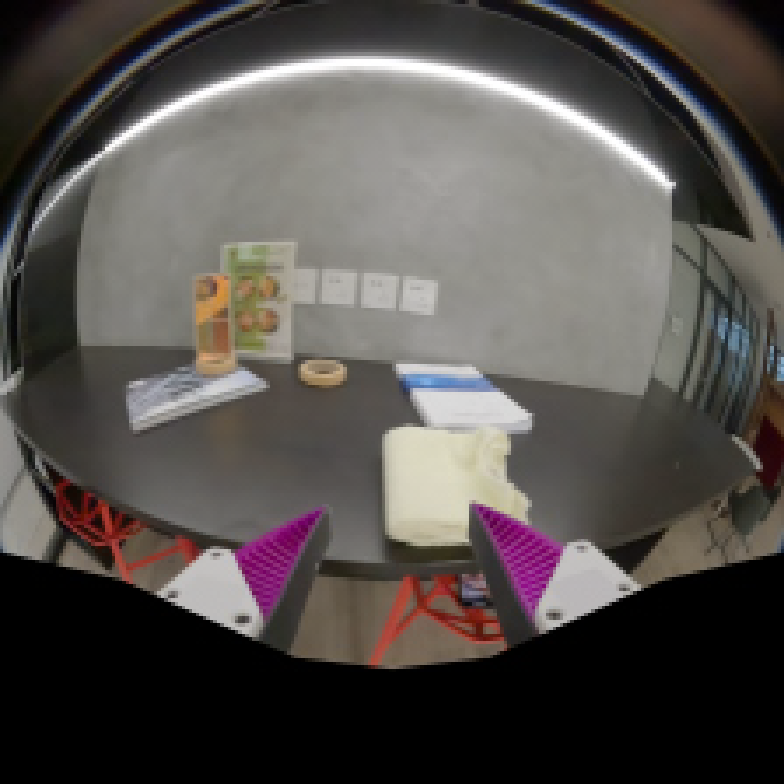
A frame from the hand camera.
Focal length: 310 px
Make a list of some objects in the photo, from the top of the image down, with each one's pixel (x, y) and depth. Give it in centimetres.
- green and white menu board: [260, 274], 66.9 cm
- white wall socket: [306, 281], 73.0 cm
- white wall socket: [337, 288], 74.2 cm
- white wall socket: [379, 292], 74.9 cm
- white wall socket: [418, 295], 75.6 cm
- tape roll: [316, 372], 69.8 cm
- blue and white book: [442, 397], 61.5 cm
- magazine: [155, 400], 47.3 cm
- cream folded cloth: [432, 477], 35.3 cm

